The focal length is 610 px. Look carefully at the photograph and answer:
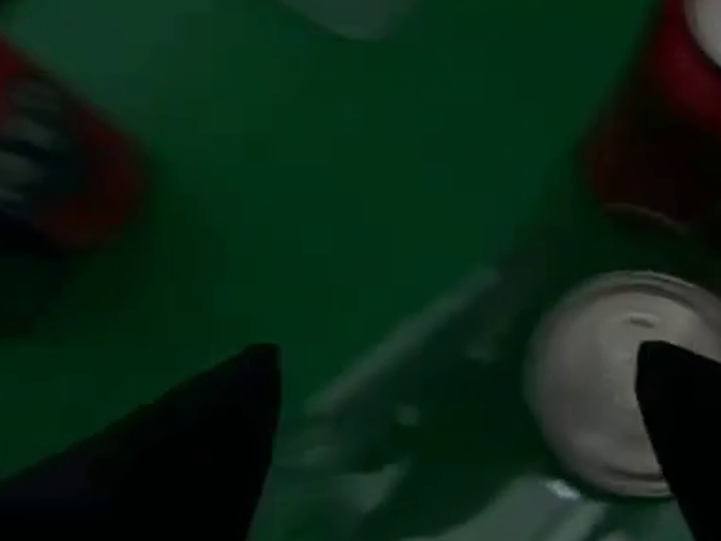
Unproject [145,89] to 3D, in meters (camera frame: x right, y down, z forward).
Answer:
(-0.113, -0.096, 0.326)

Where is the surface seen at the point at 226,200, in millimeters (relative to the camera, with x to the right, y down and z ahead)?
(-67, -35, 309)

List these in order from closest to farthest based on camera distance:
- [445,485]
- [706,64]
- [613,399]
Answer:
1. [706,64]
2. [613,399]
3. [445,485]

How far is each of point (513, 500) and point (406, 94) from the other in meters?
0.202

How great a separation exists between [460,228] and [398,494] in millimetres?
127

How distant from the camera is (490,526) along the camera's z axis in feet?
0.869

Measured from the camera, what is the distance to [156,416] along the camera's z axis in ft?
0.257

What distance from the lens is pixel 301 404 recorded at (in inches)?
11.22

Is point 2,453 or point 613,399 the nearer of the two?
point 613,399

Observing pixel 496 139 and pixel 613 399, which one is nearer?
pixel 613 399

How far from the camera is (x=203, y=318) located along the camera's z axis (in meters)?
0.299

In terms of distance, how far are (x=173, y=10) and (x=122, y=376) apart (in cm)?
19.6

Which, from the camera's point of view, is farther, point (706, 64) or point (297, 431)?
point (297, 431)

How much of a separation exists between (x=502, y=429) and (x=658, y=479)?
0.075 m

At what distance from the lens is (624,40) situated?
0.997 ft

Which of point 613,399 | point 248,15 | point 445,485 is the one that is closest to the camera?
point 613,399

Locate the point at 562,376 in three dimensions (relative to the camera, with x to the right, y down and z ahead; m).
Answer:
(0.078, 0.041, 0.229)

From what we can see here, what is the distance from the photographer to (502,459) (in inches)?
10.63

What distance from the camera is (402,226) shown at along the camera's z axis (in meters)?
0.297

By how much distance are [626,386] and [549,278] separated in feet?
0.253

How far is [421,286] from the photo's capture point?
290 millimetres

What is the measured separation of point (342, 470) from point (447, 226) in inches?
4.89

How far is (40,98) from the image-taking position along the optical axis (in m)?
0.228
